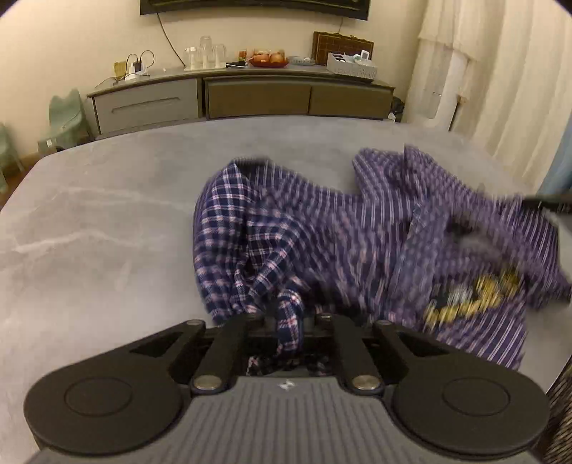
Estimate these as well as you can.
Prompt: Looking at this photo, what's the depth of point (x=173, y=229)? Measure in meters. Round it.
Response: approx. 0.27 meters

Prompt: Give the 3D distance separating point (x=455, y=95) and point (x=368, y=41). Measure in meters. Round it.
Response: approx. 0.73 meters

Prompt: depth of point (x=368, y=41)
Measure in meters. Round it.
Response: approx. 1.41 meters

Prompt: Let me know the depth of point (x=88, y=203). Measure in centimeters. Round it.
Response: approx. 29 centimeters

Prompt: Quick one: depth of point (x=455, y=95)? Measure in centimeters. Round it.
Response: approx. 142 centimeters

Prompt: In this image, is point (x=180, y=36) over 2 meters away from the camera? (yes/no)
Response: no

